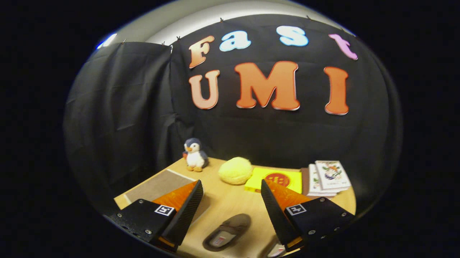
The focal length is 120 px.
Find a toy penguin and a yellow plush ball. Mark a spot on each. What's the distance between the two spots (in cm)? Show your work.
Toy penguin: at (195, 154), depth ≈ 67.1 cm
Yellow plush ball: at (236, 170), depth ≈ 52.4 cm
Offset in the image plane ≈ 24.7 cm
Depth offset = 67.1 - 52.4 = 14.7 cm
Total distance = √(offset in the image plane² + depth offset²) = √(24.7² + 14.7²) = 28.7 cm
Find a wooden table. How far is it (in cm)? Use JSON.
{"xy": [233, 204], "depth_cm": 41.5}
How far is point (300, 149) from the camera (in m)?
0.626
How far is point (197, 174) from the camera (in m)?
0.646
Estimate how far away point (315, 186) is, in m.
0.373
